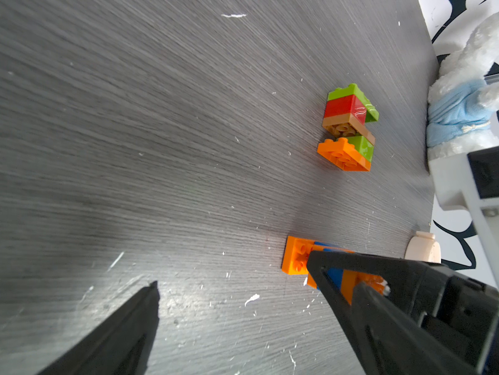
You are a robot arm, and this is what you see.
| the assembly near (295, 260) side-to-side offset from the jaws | Right by 4 cm. |
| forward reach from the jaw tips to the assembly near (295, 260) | 8 cm. |
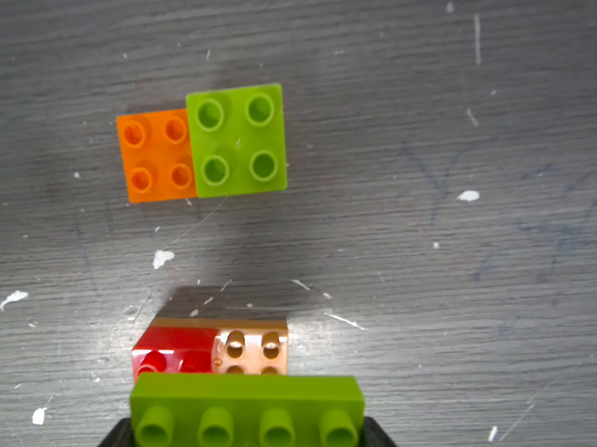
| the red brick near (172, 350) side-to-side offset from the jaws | Left by 3 cm. |
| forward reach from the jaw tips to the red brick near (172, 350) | 3 cm. |
